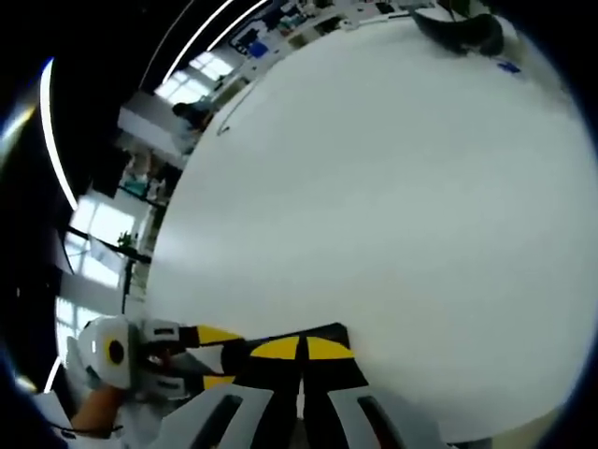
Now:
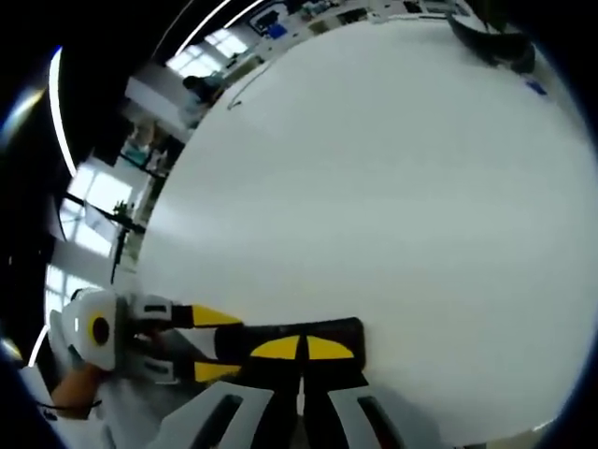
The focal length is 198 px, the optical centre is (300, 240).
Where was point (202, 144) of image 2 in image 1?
[198, 168]
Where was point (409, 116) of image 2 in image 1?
[382, 119]
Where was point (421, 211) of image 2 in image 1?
[398, 213]
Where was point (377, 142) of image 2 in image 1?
[353, 151]
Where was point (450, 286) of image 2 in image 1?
[434, 283]
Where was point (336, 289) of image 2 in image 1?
[323, 298]
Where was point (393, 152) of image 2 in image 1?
[368, 159]
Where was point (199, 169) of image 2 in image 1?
[196, 196]
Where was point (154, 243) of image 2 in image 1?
[160, 270]
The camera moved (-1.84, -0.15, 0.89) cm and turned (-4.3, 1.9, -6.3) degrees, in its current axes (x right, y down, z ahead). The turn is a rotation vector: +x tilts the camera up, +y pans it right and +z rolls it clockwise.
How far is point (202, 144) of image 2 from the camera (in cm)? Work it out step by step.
Same point in image 1: (198, 168)
Lens distortion: too large to triangulate
Depth ≈ 55.7 cm
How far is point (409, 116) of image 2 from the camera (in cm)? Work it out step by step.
Same point in image 1: (382, 119)
Lens distortion: too large to triangulate
Depth ≈ 15.4 cm
